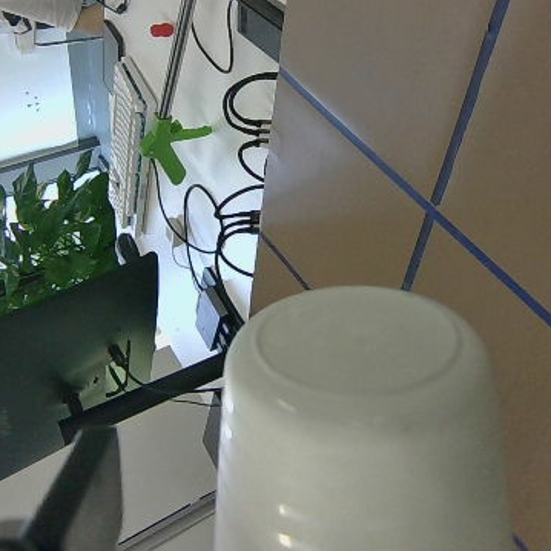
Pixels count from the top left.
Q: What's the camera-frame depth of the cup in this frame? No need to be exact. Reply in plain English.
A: The distance from the camera to the cup is 13cm.
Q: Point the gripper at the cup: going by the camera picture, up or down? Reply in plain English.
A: Seen from the hand camera, aiming at the cup calls for a shift up.
